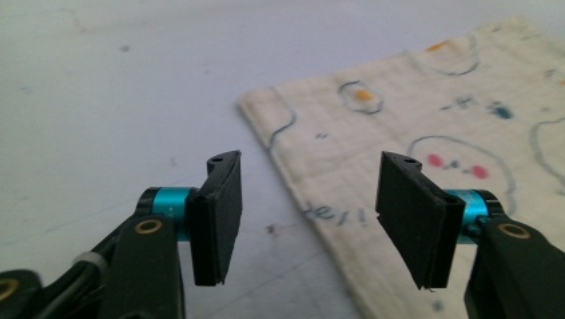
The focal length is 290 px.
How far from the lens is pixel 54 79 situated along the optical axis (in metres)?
0.164

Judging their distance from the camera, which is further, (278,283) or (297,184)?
(297,184)

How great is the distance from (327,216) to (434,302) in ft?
0.172

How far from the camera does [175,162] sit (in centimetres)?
13.9

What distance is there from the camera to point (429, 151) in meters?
0.162

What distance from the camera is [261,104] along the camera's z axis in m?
0.170

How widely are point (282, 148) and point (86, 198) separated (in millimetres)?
91

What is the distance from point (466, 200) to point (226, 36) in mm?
191

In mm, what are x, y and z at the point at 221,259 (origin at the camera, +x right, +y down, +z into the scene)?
(-15, 25, 73)

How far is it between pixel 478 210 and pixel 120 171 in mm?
138

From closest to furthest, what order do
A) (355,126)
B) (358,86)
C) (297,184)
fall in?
1. (297,184)
2. (355,126)
3. (358,86)

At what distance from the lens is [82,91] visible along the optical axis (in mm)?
161

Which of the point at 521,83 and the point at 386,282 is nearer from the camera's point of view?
the point at 386,282

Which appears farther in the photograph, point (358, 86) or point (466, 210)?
point (358, 86)

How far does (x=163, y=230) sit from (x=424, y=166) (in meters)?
0.137

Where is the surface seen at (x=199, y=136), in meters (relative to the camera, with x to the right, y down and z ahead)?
(-0.043, -0.012, 0.150)

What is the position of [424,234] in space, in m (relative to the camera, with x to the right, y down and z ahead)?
(0.036, 0.019, 0.074)

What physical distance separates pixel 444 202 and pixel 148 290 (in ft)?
0.217

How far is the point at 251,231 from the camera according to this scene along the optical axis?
0.122 meters

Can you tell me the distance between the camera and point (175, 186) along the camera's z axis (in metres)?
0.131

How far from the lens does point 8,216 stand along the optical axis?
0.114 m

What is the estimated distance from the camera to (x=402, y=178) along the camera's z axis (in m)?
0.086

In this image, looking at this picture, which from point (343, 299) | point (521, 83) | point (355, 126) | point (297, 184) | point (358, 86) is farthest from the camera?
point (521, 83)
